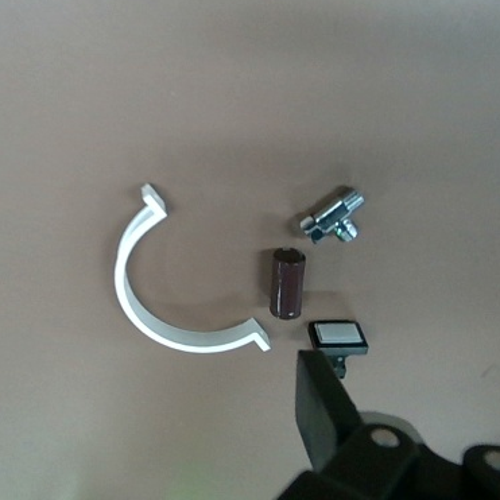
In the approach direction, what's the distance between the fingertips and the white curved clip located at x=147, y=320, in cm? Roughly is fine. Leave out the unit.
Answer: 33
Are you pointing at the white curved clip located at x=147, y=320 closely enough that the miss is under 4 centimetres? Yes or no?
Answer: No.
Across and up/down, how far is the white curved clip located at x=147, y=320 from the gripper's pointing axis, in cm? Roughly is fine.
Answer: left: 2, down: 10
